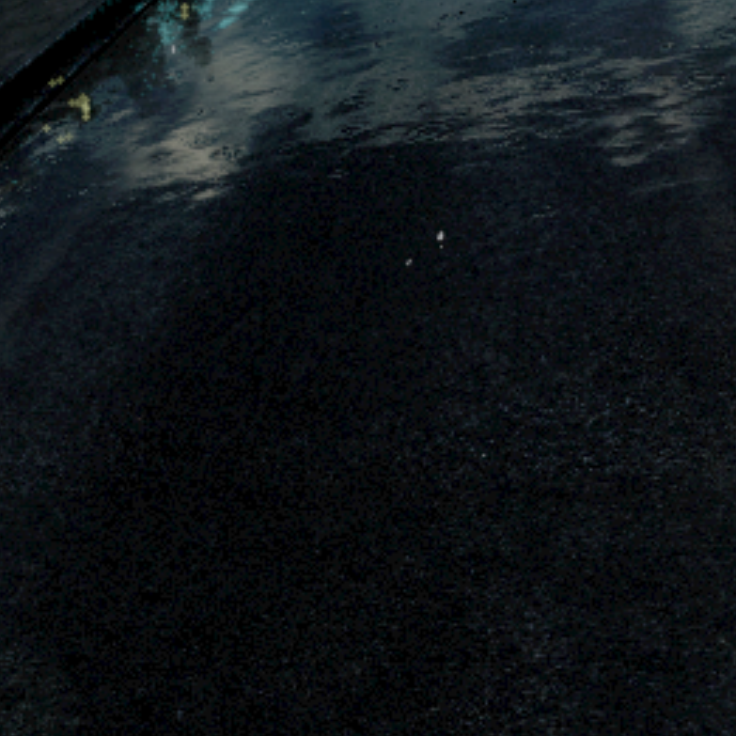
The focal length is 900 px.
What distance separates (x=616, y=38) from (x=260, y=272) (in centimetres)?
345

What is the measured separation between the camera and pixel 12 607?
3.10m

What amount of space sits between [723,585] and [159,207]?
4.32 meters

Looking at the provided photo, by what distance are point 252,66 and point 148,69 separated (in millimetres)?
1428

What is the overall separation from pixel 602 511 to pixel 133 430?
6.43 ft

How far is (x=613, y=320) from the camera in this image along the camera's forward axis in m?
3.97

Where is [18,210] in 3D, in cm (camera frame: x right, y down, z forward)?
(-264, -119, 646)

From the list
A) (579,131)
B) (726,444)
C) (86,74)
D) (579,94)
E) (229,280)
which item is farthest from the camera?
(86,74)

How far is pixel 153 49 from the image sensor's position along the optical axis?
31.6 feet

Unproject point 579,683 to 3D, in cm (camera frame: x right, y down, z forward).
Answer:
(55, 86, 258)

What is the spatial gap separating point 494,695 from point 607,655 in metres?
0.33

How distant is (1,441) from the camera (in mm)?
3993

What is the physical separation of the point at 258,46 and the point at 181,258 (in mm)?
4291

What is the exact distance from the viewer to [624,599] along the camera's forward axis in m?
2.80

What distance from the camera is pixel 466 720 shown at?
2.53 meters

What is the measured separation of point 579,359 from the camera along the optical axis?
3787 millimetres

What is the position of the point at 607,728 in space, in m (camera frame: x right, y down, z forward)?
(0.60, 0.94, 2.46)

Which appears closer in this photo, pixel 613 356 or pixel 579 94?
pixel 613 356

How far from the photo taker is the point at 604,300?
4.10 metres

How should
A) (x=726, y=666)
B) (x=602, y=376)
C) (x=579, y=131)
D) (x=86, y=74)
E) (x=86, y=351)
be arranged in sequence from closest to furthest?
(x=726, y=666) < (x=602, y=376) < (x=86, y=351) < (x=579, y=131) < (x=86, y=74)

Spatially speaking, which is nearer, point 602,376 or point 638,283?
point 602,376

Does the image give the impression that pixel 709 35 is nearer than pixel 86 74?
Yes

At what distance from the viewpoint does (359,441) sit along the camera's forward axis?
3.58m
